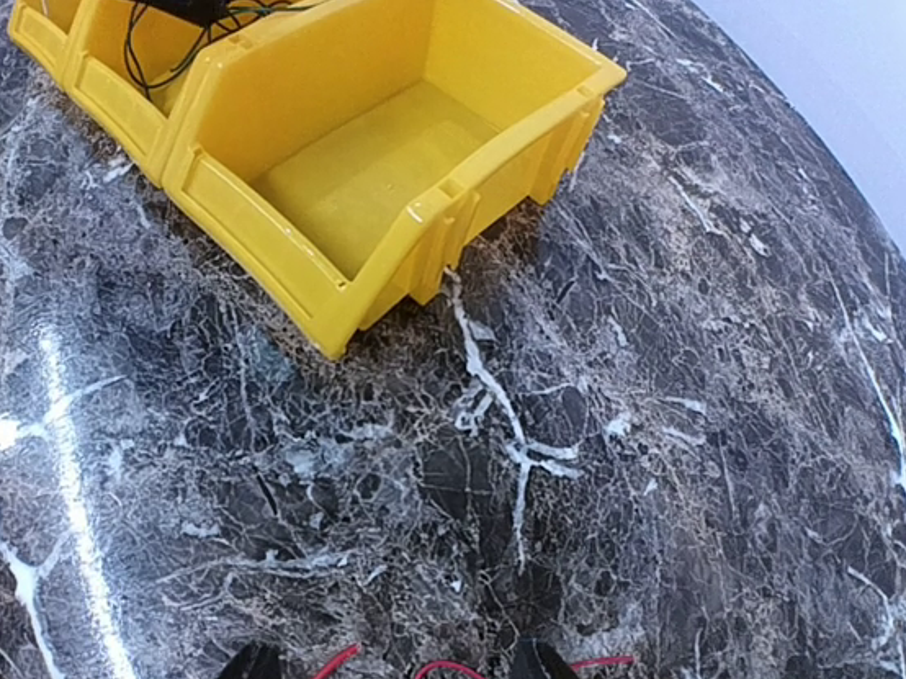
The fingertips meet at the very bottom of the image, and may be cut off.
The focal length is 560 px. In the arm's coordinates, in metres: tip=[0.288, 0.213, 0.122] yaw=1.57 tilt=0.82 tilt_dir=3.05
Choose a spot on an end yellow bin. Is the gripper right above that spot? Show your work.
End yellow bin: at (43, 17)
Where the gripper would land: (367, 634)
Error right in the picture ≈ -0.223 m
Error up in the picture ≈ 0.334 m
Picture right, in the arm's axes = (cos(yaw), sin(yaw)) = (cos(1.57), sin(1.57)) = (0.001, 1.000)
Picture up, in the arm's axes = (-sin(yaw), cos(yaw)) = (-1.000, 0.001)
Move = error right * picture right + error up * picture up = -0.223 * (0.001, 1.000) + 0.334 * (-1.000, 0.001) = (-0.334, -0.223) m
New position = tip + move = (0.288, 0.213) + (-0.334, -0.223) = (-0.046, -0.010) m
Distance to move = sqrt((-0.334)^2 + (-0.223)^2) = 0.402 m
Lined up (within 0.02 m)? 0.402 >= 0.02, so no
